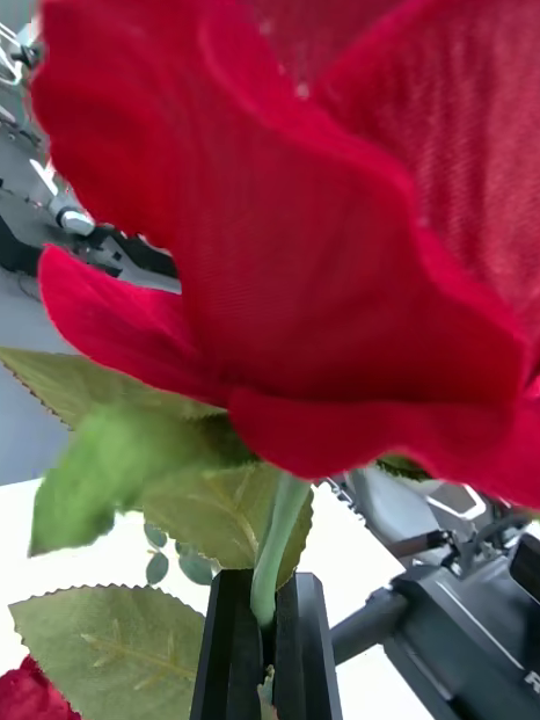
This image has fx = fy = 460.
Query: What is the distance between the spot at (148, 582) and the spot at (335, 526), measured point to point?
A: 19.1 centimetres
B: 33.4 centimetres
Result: B
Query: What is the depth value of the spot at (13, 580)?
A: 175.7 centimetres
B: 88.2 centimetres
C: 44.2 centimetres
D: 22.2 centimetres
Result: C
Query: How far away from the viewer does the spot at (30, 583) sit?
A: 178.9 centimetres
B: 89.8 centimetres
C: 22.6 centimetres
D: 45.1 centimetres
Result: D
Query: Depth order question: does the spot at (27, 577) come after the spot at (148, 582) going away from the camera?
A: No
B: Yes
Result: A
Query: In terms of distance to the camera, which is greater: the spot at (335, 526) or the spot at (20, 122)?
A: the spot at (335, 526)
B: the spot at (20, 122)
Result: B
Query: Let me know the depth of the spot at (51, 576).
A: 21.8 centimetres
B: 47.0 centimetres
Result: B
